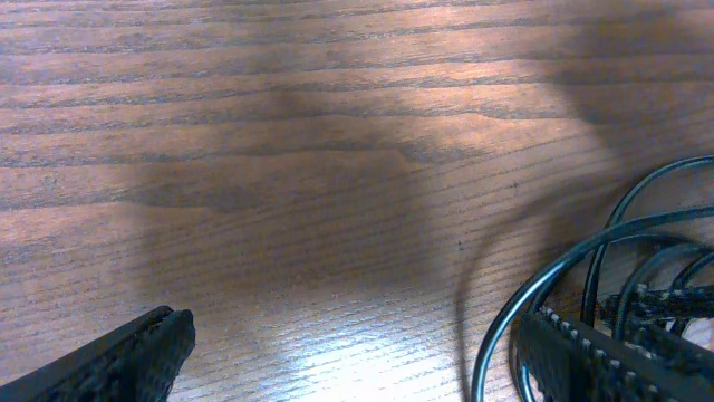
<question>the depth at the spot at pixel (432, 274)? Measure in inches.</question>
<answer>about 6.0 inches</answer>
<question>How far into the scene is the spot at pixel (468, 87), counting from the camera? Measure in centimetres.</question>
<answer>about 16.7 centimetres</answer>
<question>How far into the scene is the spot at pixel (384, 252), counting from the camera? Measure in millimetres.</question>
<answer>about 150 millimetres</answer>
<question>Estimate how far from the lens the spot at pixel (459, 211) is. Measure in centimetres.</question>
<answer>about 15.8 centimetres</answer>
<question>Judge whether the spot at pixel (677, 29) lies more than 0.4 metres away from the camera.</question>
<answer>nope</answer>
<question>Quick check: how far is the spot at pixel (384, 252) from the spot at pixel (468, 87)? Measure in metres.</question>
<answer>about 0.086 metres</answer>
